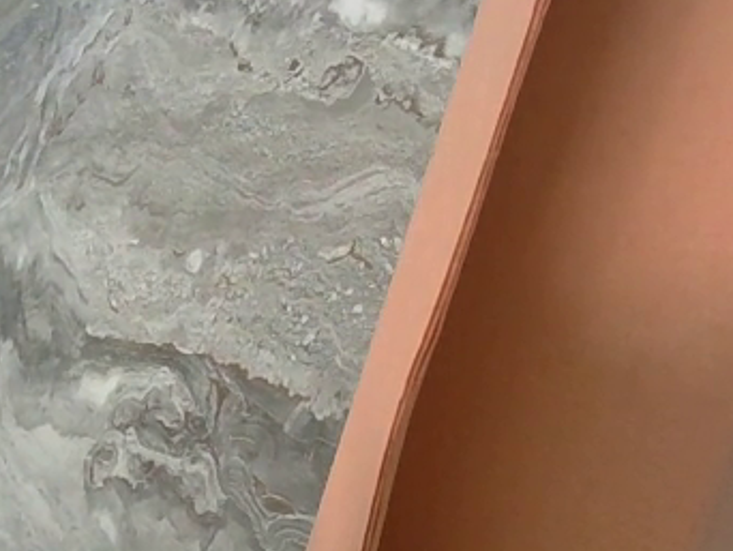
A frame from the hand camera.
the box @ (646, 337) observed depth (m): 0.087
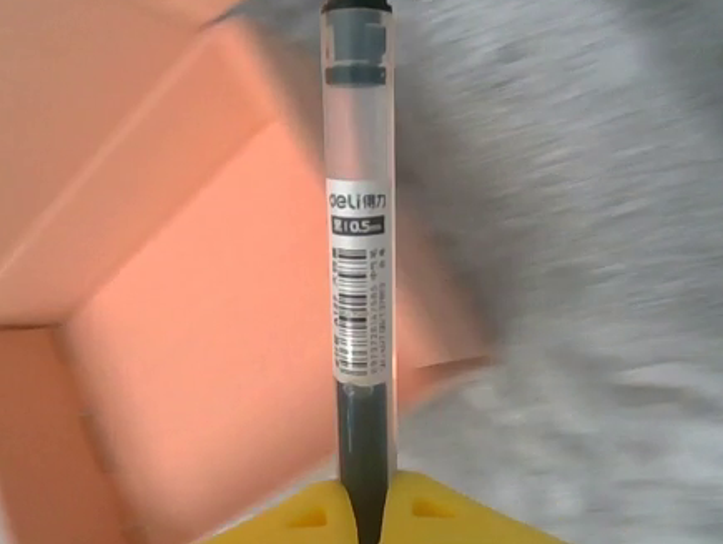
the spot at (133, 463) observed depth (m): 0.228
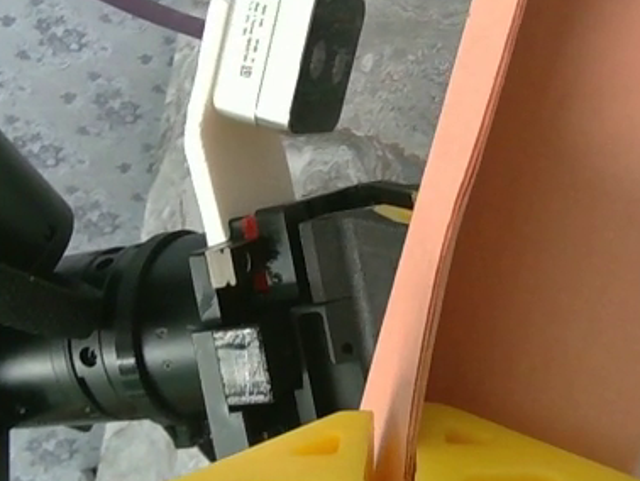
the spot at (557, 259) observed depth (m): 0.086
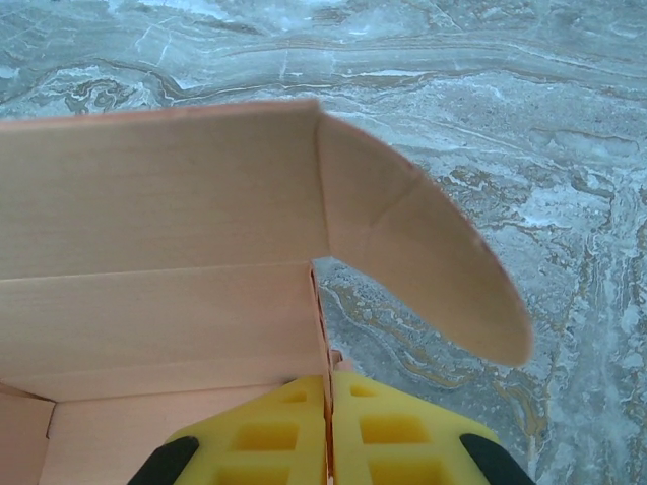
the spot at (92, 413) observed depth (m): 0.176
